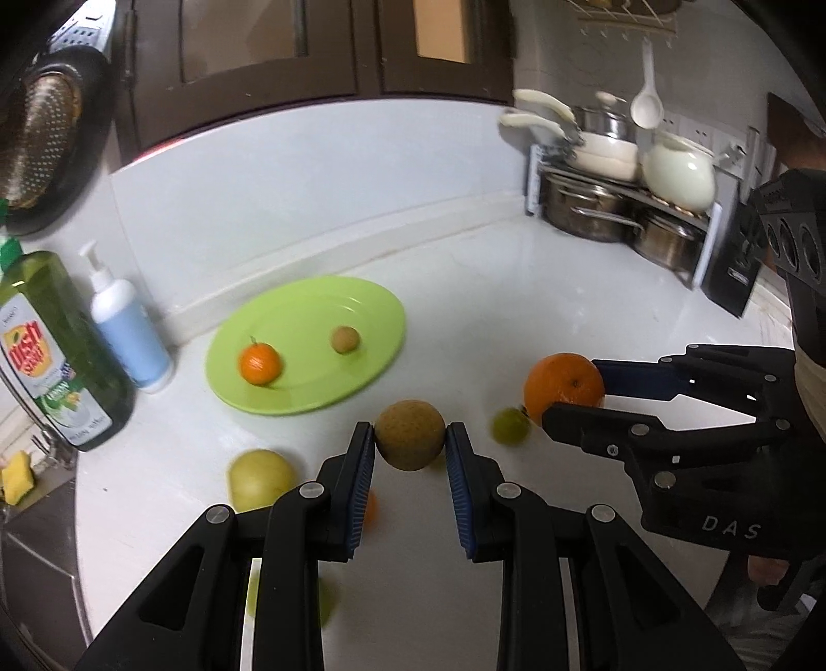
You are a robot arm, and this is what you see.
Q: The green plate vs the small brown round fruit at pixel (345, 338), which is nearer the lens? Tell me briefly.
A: That would be the small brown round fruit.
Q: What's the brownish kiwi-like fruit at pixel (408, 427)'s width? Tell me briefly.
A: Around 2.6 cm across.
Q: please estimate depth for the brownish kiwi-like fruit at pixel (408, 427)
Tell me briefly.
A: Somewhere near 11.2 cm.
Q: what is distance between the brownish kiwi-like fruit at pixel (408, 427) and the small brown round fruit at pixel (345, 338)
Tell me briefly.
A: Estimated: 19.8 cm.
